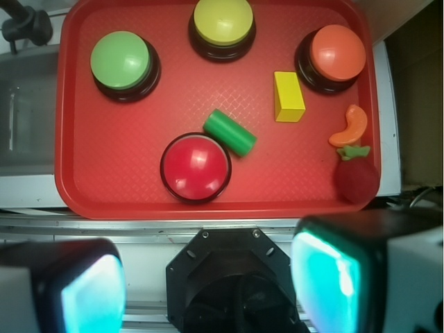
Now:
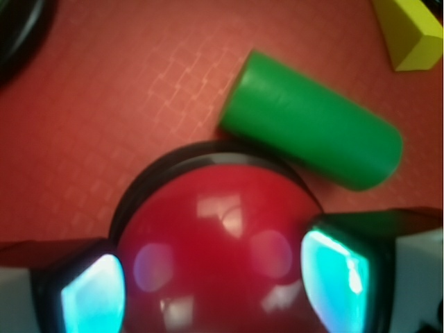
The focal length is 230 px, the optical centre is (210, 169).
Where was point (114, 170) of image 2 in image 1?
[167, 134]
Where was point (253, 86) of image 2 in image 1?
[213, 119]
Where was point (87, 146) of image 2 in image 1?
[161, 124]
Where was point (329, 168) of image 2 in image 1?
[231, 147]
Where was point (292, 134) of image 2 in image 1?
[221, 134]
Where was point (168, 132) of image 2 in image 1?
[188, 126]
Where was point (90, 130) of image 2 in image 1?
[163, 119]
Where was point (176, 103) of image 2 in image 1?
[193, 118]
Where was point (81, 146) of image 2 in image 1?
[159, 124]
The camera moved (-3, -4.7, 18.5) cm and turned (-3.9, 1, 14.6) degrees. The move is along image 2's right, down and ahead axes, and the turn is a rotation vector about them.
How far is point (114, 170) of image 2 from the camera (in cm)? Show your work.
Match in image 1: (167, 134)
Lens distortion: small
Corrected for the turn = (167, 134) rotated by (3.9, -1, -14.6) degrees = (153, 131)
Shift in x = 153 - 114 = 39 px
Pixels from centre = 153 - 210 = -57 px
Depth = (focal length * move right - pixels from centre * move ahead) / shift = (230 * (-3) - (-57) * 18.5) / 39 = (-690 - (-1054.5)) / 39 = 364.5 / 39 = 9.3 cm
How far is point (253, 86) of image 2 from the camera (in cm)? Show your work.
Match in image 1: (213, 119)
Lens distortion: small
Corrected for the turn = (213, 119) rotated by (3.9, -1, -14.6) degrees = (194, 104)
Shift in x = 194 - 253 = -59 px
Pixels from centre = 194 - 210 = -16 px
Depth = (focal length * move right - pixels from centre * move ahead) / shift = (230 * (-3) - (-16) * 18.5) / (-59) = (-690 - (-296)) / (-59) = -394 / (-59) = 6.7 cm
